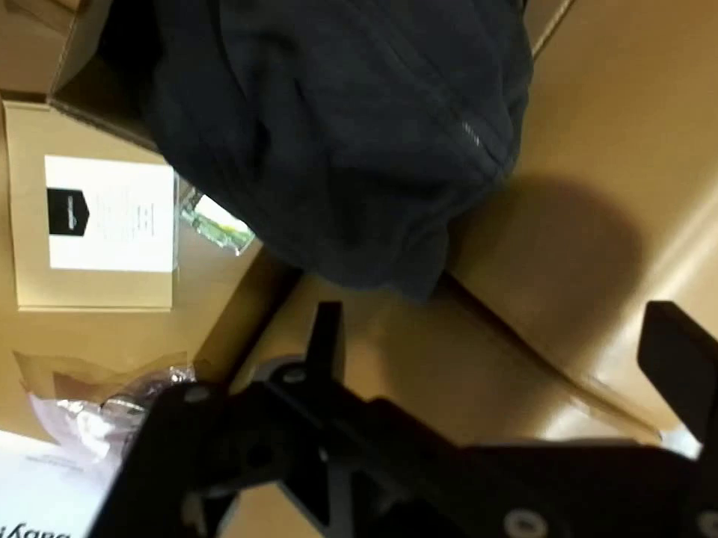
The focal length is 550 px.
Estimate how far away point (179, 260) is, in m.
0.70
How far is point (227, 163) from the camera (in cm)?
41.5
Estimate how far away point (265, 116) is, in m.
0.40
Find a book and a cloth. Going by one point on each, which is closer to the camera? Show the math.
Book: at (91, 288), depth ~ 63.8 cm
Cloth: at (337, 135), depth ~ 40.9 cm
Comparison: 40.9 < 63.8
Answer: cloth
